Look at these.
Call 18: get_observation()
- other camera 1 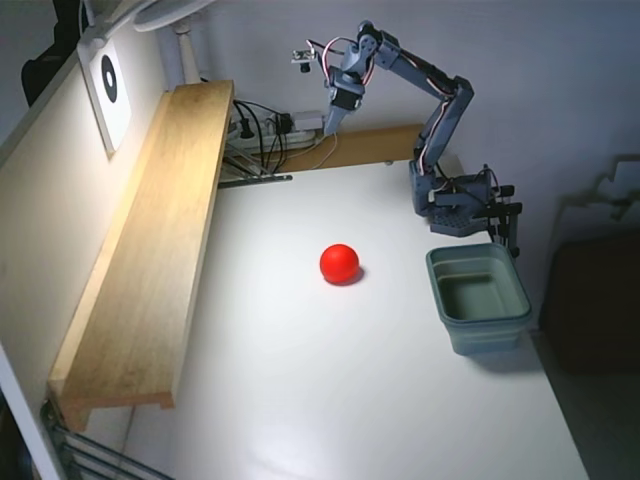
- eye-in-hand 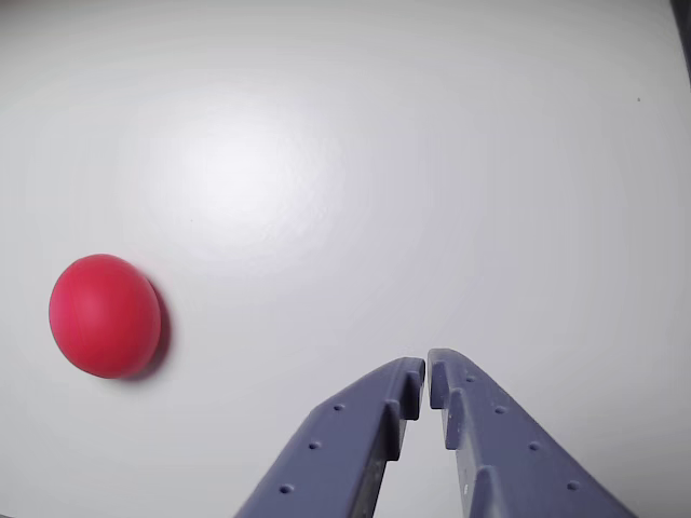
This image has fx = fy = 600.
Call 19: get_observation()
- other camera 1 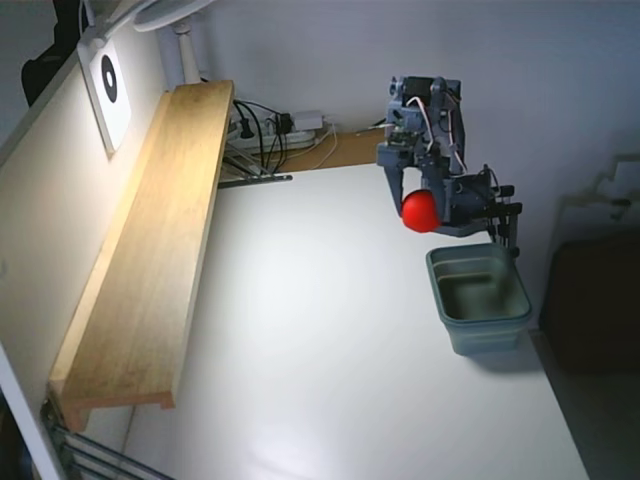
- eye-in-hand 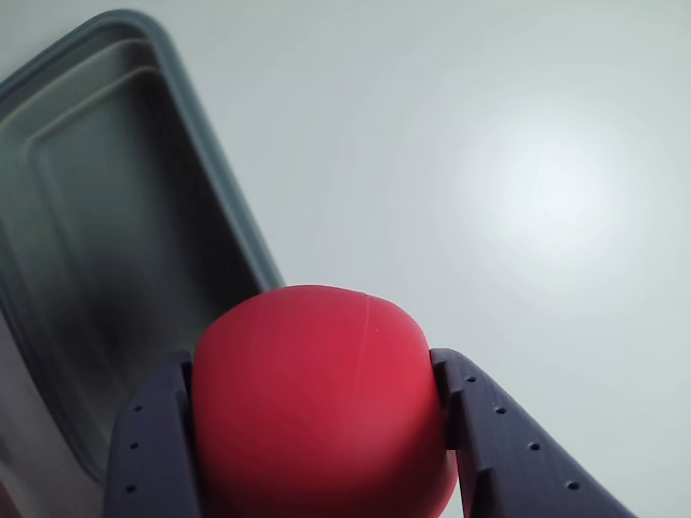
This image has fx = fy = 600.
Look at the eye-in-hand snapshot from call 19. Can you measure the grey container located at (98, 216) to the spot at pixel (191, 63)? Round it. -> Approx. 0.09 m
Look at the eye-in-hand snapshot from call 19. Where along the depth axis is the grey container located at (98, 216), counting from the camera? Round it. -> Approx. 0.26 m
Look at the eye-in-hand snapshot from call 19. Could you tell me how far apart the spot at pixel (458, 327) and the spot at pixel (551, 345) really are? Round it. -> Approx. 0.05 m
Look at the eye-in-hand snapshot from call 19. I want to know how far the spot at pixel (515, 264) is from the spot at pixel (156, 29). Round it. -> Approx. 0.19 m
